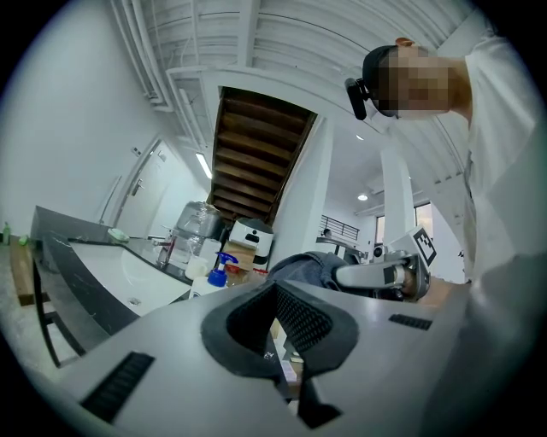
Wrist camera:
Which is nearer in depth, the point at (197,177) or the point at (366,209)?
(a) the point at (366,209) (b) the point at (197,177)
b

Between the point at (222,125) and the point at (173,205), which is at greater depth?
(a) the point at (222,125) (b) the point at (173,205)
b

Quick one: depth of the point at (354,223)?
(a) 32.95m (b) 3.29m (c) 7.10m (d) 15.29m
c

